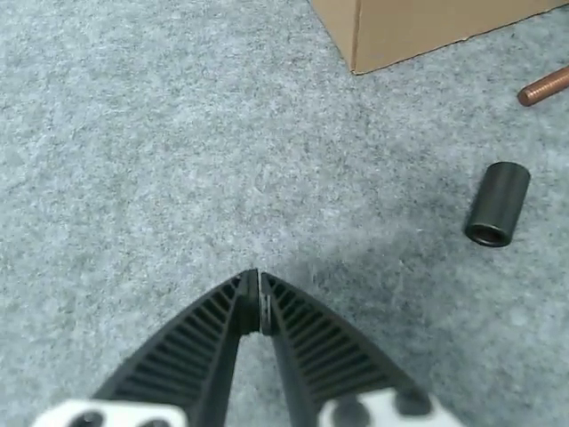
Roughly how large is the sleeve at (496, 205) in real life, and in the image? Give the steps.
True size ~ 3.5 cm
Opposite edges: (483, 245), (511, 162)
Size in pixels = sqrt((511 - 483)**2 + (245 - 162)**2) = 88 px
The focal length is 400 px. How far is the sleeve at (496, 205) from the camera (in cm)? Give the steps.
Distance = focal length * true size / size in pixels = 400 * 3.5 / 88 = 15.9 cm
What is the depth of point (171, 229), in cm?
17.4
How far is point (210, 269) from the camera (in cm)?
16.5
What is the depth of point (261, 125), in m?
0.190
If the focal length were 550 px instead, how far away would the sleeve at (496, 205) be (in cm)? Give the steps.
Distance = focal length * true size / size in pixels = 550 * 3.5 / 88 = 21.9 cm
